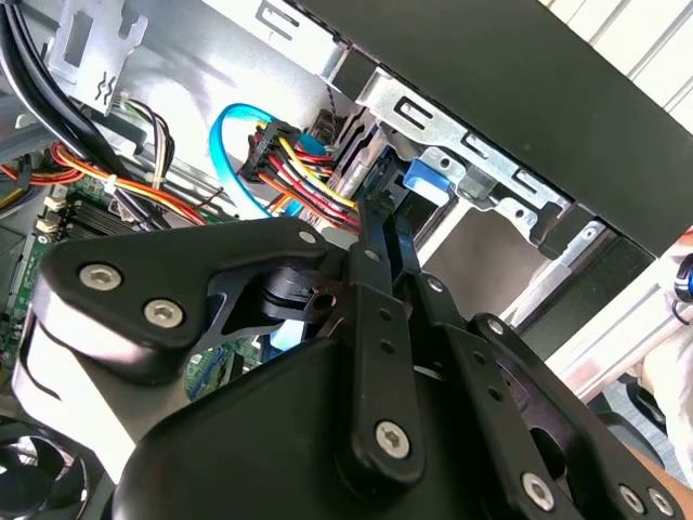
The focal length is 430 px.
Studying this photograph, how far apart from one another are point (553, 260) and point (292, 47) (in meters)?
0.12

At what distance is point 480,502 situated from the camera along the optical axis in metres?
0.07

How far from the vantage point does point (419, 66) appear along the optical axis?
0.393 ft

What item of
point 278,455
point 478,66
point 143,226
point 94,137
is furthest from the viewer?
point 143,226

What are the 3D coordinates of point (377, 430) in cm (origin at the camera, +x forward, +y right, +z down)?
(6.5, 0.5, 2.6)

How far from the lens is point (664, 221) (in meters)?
0.15

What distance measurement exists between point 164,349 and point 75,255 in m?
0.02

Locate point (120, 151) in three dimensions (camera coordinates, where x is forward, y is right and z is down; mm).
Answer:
(292, -154, -73)

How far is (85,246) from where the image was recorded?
0.07 metres

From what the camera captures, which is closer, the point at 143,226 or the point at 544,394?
the point at 544,394

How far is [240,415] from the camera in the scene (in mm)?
64

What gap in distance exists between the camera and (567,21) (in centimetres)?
26.9

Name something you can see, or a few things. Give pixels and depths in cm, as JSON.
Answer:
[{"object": "blue bracket", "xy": [427, 180], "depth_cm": 15.0}]

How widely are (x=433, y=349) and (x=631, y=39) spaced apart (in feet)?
0.96

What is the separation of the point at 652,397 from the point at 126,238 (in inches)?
44.43

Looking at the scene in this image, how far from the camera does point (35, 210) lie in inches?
12.45

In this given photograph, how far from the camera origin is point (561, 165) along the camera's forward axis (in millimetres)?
135

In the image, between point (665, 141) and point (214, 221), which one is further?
point (214, 221)
